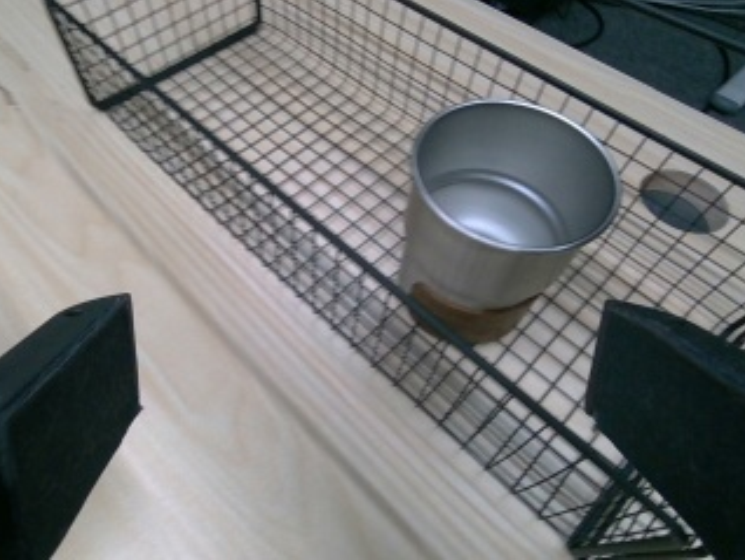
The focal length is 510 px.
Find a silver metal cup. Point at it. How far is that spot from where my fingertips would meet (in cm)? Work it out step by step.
Where the fingertips would meet: at (350, 317), depth ≈ 11.2 cm
Silver metal cup: at (516, 190), depth ≈ 23.2 cm
Ahead = object depth - fingertip depth = 23.2 - 11.2 = 12.0 cm
Right of the fingertips ≈ 8.6 cm
Down from the fingertips ≈ -4.9 cm
Distance = √(ahead² + right² + down²) = √(12.0² + 8.6² + (-4.9)²) = 15.6 cm
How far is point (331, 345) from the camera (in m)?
0.247
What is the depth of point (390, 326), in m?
0.253
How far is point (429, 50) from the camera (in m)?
0.373
